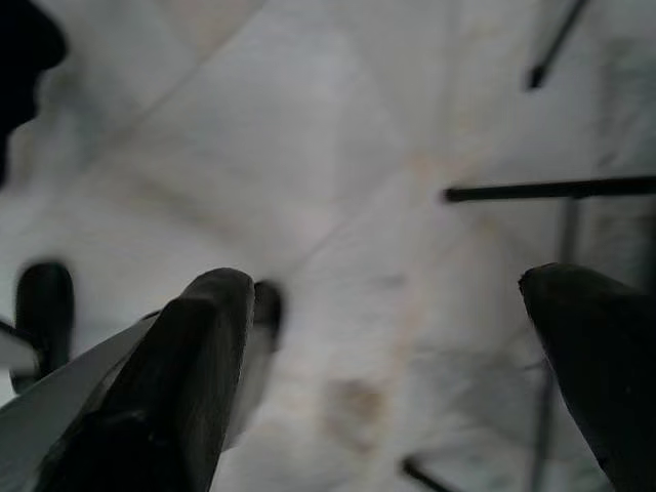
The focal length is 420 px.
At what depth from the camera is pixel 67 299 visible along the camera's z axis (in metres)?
0.59

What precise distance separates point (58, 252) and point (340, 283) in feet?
1.38

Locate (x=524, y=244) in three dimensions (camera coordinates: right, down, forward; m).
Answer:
(0.358, 0.008, 0.757)

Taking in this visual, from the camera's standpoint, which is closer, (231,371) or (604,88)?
(231,371)

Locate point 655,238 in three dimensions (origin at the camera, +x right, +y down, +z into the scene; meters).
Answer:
(0.663, -0.003, 0.839)

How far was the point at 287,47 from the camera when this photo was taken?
0.62 metres

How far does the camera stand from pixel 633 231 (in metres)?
0.84

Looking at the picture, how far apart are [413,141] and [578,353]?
60.5 centimetres

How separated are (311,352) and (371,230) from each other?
215 mm

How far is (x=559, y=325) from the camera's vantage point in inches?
3.37

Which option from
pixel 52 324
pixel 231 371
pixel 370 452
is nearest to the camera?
pixel 231 371

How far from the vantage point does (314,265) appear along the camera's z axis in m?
0.64

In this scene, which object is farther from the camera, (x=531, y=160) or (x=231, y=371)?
(x=531, y=160)

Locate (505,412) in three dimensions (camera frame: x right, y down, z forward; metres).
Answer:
(0.328, 0.320, 0.765)

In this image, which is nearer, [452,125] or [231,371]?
[231,371]

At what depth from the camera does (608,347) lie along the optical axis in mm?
70

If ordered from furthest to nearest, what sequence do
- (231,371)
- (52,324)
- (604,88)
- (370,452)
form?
1. (604,88)
2. (370,452)
3. (52,324)
4. (231,371)

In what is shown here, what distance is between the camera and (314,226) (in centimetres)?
64.0

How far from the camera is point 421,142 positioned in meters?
0.66

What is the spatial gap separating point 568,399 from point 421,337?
24.35 inches

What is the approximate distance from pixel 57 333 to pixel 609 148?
1.03 meters

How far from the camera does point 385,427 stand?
69.1cm

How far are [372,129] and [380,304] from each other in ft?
0.91
